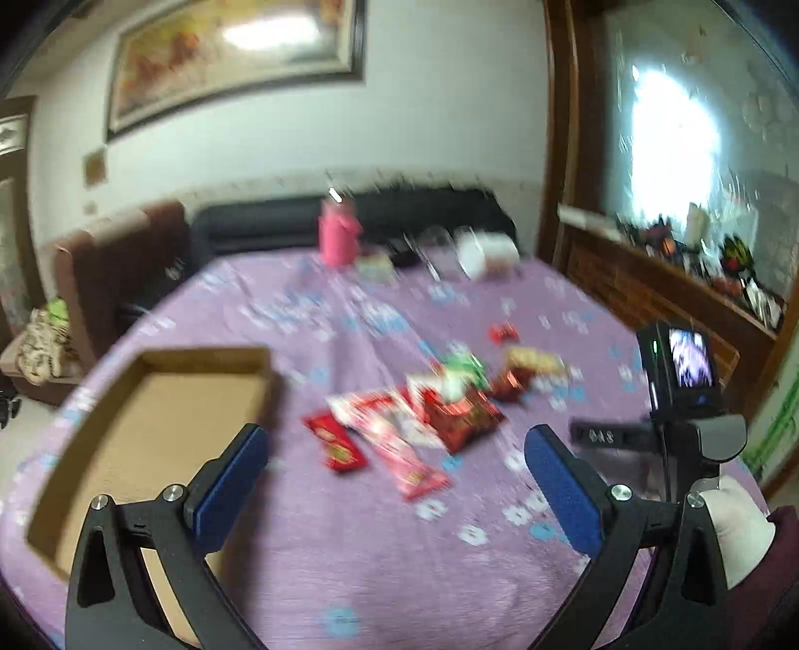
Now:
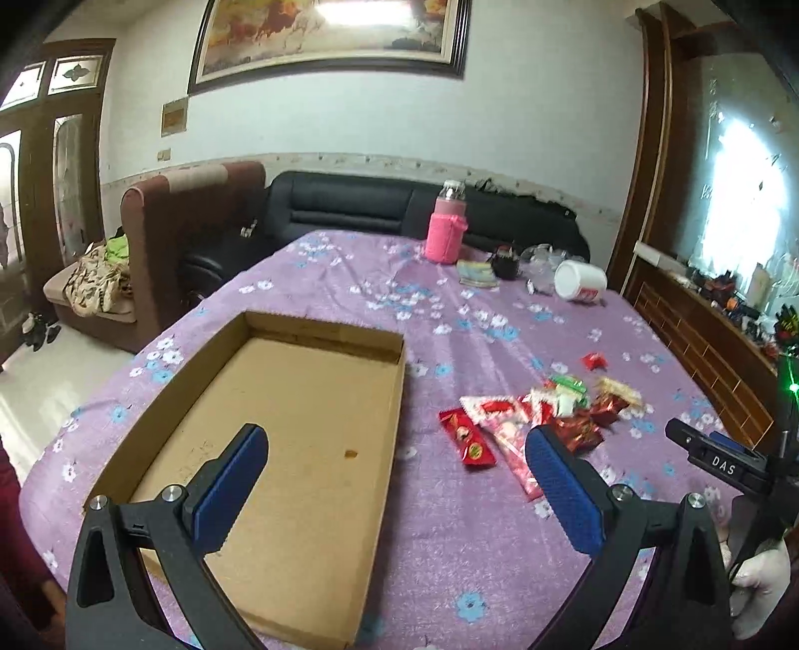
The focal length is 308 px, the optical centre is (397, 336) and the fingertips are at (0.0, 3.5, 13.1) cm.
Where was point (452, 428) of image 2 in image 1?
[320, 433]
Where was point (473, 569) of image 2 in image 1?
[342, 582]
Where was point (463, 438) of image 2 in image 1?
[330, 442]
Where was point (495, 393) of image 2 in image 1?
[372, 389]
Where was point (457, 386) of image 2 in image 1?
[332, 388]
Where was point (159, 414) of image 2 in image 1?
[75, 455]
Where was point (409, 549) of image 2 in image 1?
[270, 563]
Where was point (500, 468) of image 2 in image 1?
[375, 469]
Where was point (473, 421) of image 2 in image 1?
[339, 423]
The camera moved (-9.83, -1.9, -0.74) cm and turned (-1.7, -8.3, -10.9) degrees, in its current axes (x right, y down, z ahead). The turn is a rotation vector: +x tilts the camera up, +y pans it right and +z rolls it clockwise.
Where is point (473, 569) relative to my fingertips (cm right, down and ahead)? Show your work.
Match in image 1: (342, 582)
Lens distortion: too large to triangulate
Estimated depth ≈ 17.0 cm
Right of the camera ≈ 5.5 cm
Down from the camera ≈ 16.8 cm
From the fingertips = (right, down, depth) - fingertips = (5.5, 16.8, 17.0) - (0.0, 3.5, 13.1) = (5.5, 13.3, 3.9) cm
Is that point where the fingertips would close? no
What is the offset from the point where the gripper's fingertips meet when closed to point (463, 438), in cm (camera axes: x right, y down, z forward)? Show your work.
Match in image 1: (330, 442)
Lens distortion: too large to triangulate
Estimated depth ≈ 26.3 cm
Right of the camera ≈ 6.0 cm
Down from the camera ≈ 9.3 cm
From the fingertips = (right, down, depth) - fingertips = (6.0, 9.3, 26.3) - (0.0, 3.5, 13.1) = (6.0, 5.8, 13.2) cm
Is that point where the fingertips would close? no
